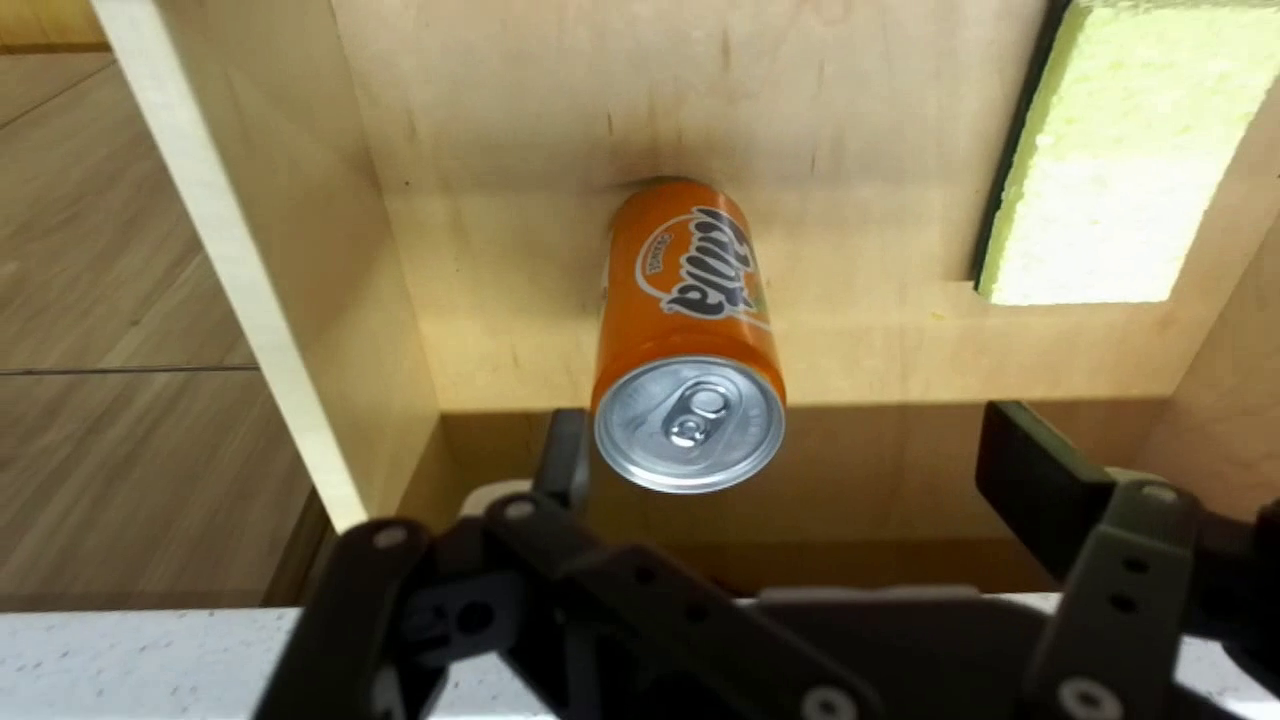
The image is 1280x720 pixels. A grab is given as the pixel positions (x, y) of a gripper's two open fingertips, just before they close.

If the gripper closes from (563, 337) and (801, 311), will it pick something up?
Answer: Yes

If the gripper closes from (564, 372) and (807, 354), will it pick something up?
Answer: Yes

